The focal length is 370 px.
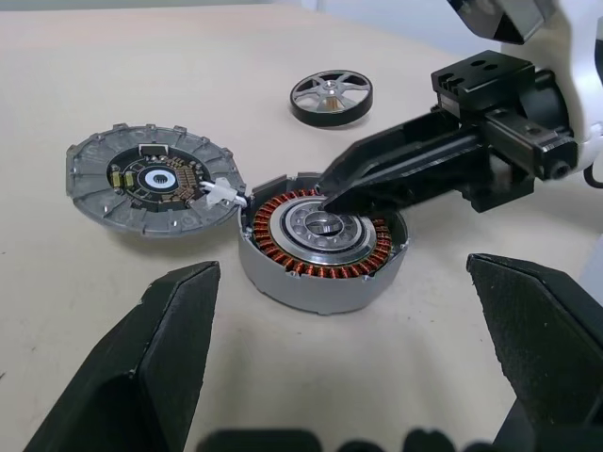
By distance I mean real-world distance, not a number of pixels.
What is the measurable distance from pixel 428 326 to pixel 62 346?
164mm

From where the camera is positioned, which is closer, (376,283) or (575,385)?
(575,385)

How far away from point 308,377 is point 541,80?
0.152m

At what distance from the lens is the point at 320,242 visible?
0.176 metres

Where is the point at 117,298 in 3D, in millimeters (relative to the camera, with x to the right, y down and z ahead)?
(-87, 33, 174)

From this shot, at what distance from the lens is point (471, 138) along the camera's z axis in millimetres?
151

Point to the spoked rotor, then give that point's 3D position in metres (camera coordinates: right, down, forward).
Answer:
(330,97), at (0.025, -0.117, 0.336)

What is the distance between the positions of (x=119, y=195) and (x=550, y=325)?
166 millimetres

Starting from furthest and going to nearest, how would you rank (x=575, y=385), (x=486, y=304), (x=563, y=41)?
(x=563, y=41) > (x=486, y=304) > (x=575, y=385)

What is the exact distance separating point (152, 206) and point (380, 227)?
10.9 centimetres

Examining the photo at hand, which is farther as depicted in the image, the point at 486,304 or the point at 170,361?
the point at 486,304

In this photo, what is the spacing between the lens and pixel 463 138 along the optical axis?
5.99 inches

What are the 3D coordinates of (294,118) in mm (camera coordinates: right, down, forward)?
(-7, -102, 350)

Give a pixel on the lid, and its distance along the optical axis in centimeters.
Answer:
(154,182), 18.0 centimeters

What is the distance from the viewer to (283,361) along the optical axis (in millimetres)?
161

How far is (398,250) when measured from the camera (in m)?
0.174

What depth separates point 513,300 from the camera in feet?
0.275

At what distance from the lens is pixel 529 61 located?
14.1cm

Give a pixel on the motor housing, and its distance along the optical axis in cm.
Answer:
(320,244), 17.6 cm

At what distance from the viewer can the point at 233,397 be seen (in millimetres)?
145
